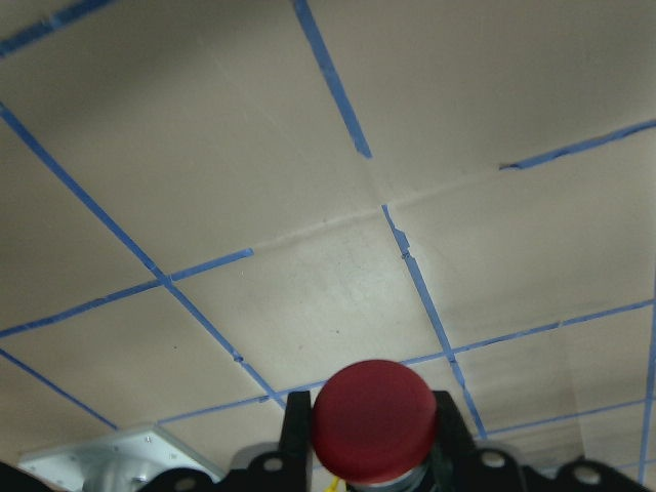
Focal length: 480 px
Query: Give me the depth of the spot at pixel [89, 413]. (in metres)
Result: 0.655
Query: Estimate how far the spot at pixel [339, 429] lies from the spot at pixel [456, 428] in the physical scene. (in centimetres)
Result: 3.3
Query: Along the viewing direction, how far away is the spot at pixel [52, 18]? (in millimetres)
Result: 315
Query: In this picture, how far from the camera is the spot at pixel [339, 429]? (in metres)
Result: 0.137
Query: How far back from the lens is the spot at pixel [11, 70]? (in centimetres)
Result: 33.6
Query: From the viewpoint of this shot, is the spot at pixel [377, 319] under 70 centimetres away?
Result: Yep.
